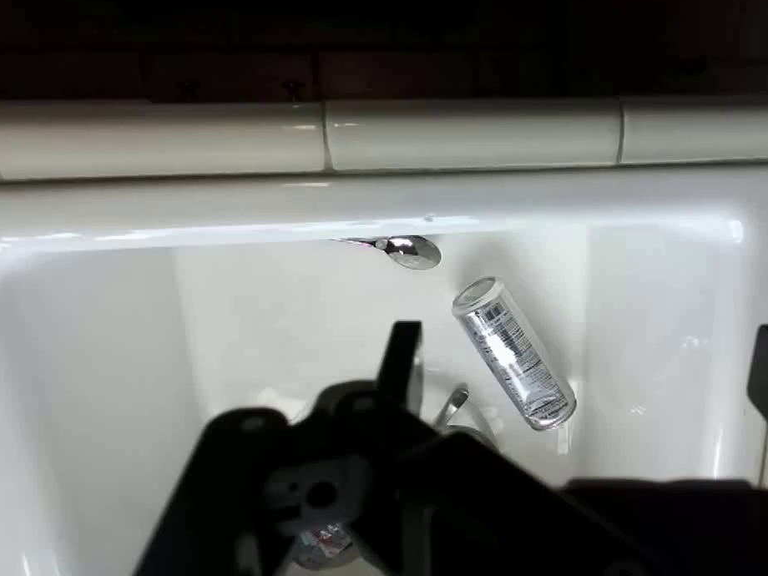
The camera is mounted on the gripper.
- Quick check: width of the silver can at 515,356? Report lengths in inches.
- Around 2.0 inches across.
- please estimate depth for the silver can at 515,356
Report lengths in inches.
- It's 20.8 inches away.
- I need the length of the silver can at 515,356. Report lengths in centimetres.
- Estimated 15.7 centimetres.
